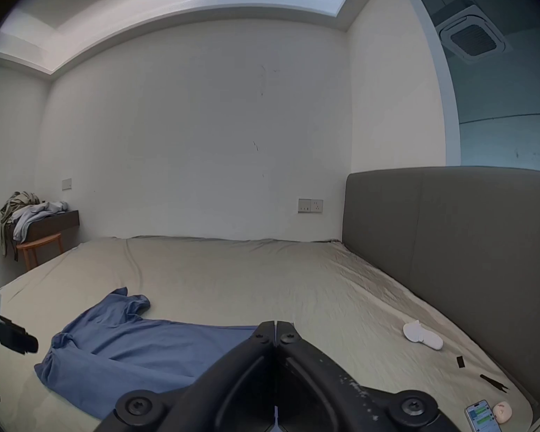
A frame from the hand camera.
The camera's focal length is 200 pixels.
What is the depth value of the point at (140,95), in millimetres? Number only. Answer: 1162
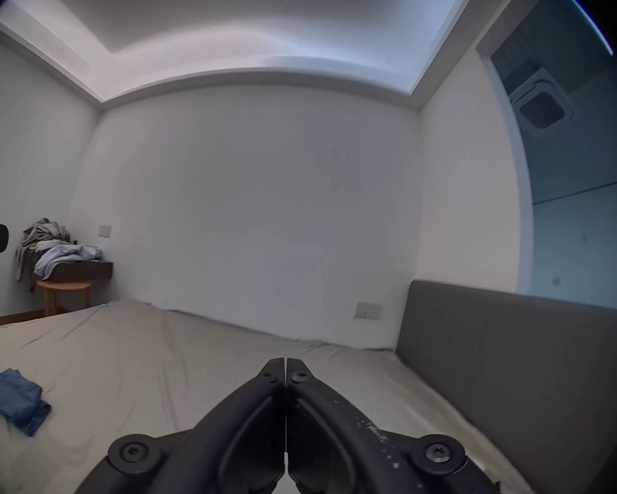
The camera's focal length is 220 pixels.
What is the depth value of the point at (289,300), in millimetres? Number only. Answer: 1347
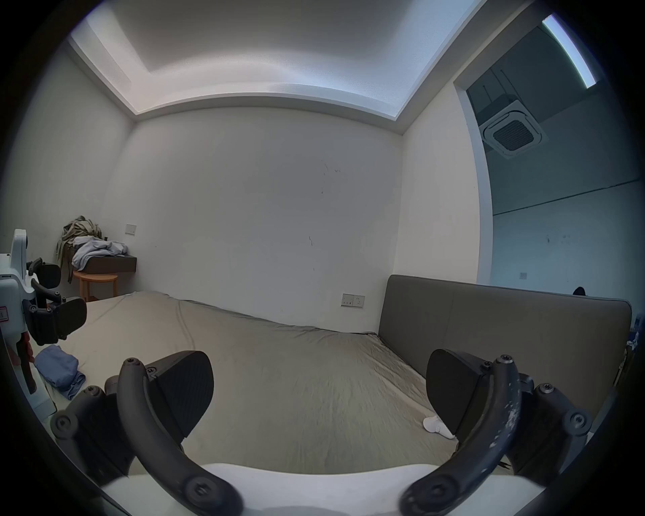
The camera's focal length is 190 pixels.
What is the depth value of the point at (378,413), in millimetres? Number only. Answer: 513
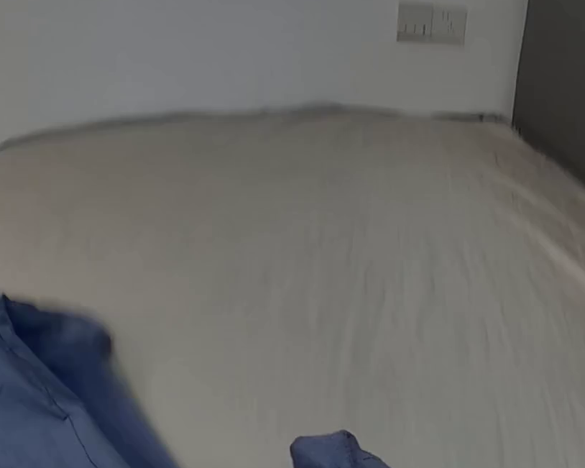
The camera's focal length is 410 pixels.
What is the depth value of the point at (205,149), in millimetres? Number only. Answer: 817
